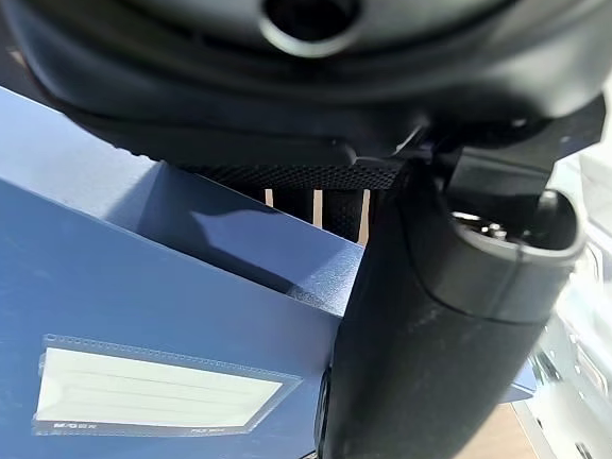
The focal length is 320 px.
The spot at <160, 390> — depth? 101 millimetres
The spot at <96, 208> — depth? 77 millimetres
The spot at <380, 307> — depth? 65 millimetres
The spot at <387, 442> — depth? 76 millimetres
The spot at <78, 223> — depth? 70 millimetres
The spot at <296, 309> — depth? 88 millimetres
